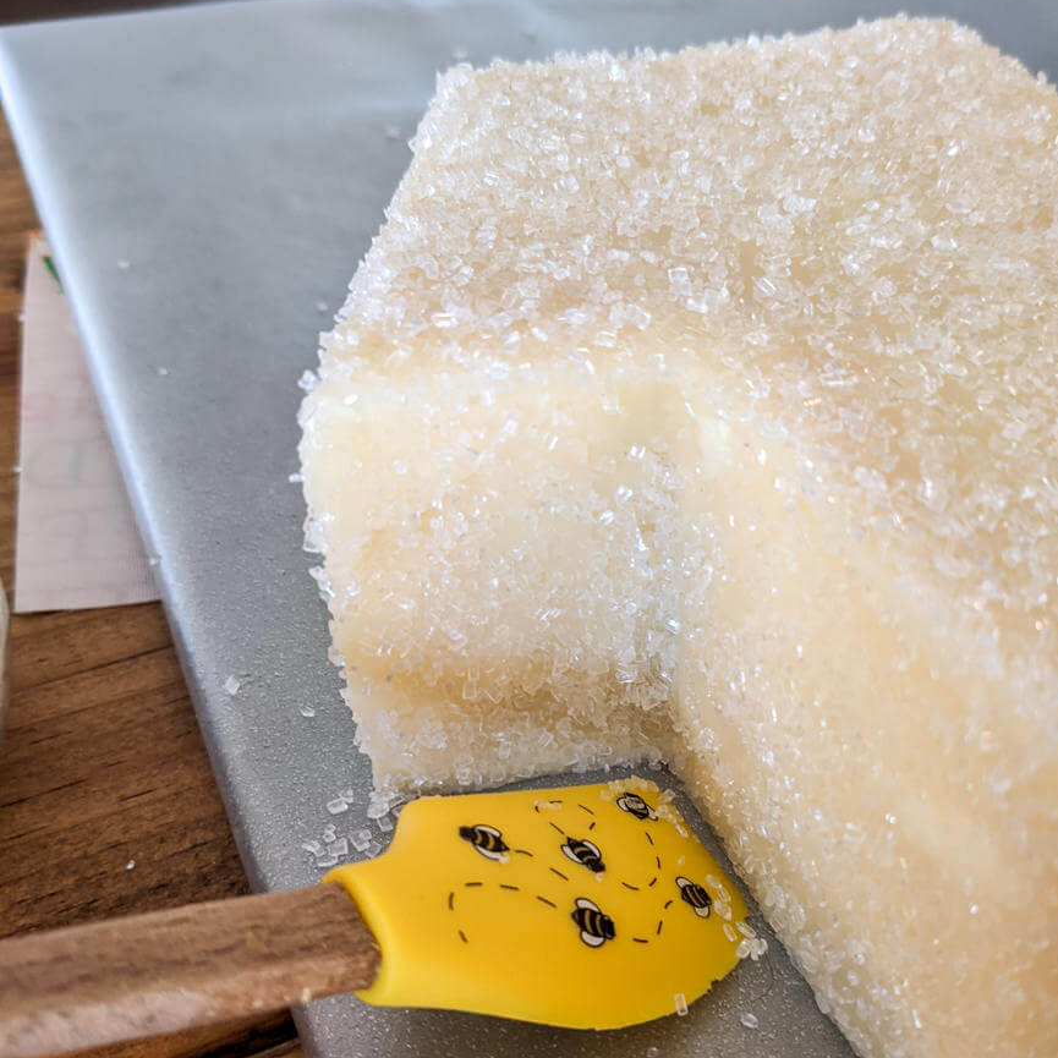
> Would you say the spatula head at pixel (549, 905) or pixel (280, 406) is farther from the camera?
pixel (280, 406)
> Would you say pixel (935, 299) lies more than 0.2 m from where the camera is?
Yes
